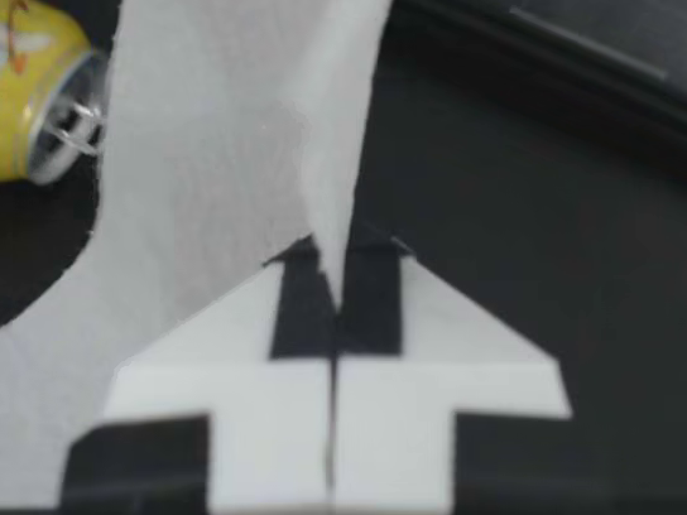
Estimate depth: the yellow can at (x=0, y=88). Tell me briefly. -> The range from the camera to the yellow can at (x=0, y=88) is 26.9cm.
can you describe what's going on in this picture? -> a black and white gripper reaches in from the bottom, with its tips right by a thin white sheet that looks like paper or cloth. a yellow can is partly in view at the upper left, and most of the background is dark.
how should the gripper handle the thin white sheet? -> pinch it lightly and move slowly, since it looks thin and could tear or crumple.
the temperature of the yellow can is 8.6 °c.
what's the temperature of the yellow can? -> 8.6 °c
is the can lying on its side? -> yes, it's tipped over on its side.
